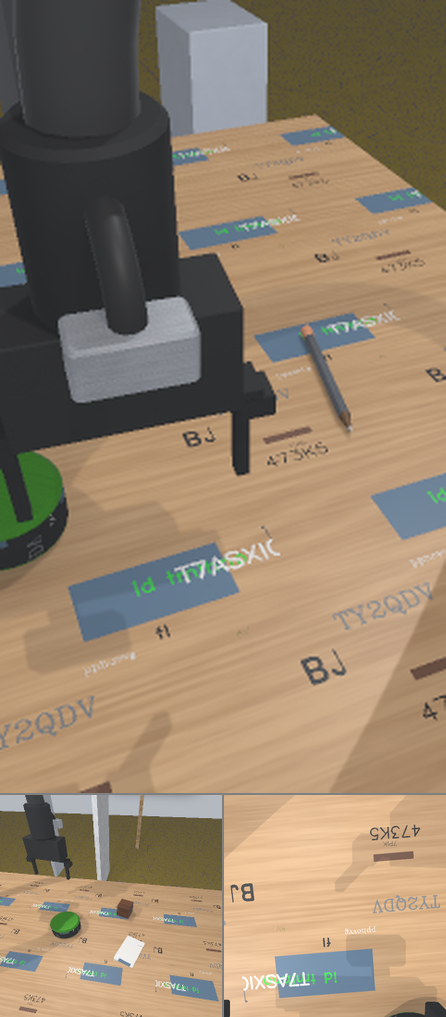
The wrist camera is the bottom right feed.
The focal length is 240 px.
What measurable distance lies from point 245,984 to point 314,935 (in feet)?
0.279

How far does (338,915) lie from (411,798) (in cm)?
12.9

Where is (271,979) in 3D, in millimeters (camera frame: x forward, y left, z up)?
(241, 64, -74)

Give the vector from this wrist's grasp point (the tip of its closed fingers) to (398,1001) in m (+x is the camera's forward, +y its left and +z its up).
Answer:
(0.114, -0.069, -0.042)

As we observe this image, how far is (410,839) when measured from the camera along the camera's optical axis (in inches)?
8.92

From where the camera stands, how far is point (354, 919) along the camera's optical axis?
0.770 ft

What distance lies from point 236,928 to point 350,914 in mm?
113

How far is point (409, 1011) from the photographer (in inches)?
9.61

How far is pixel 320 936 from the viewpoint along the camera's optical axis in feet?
0.776

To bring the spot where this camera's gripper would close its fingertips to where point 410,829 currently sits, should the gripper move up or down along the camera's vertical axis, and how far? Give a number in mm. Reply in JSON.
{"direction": "up", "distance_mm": 127}

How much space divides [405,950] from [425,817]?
0.422 ft

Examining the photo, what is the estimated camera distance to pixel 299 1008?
24.4 centimetres

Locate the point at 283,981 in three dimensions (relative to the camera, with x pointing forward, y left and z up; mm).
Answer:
(241, 52, -76)

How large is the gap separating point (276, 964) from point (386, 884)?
0.441 ft

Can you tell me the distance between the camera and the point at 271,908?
0.767 feet

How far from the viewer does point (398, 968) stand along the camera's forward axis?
240 mm

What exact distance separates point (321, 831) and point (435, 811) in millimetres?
108

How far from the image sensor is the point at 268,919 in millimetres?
235

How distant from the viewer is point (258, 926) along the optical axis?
236 mm

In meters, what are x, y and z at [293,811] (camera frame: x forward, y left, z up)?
(0.224, 0.039, 0.088)

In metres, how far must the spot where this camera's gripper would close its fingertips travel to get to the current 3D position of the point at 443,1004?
0.167
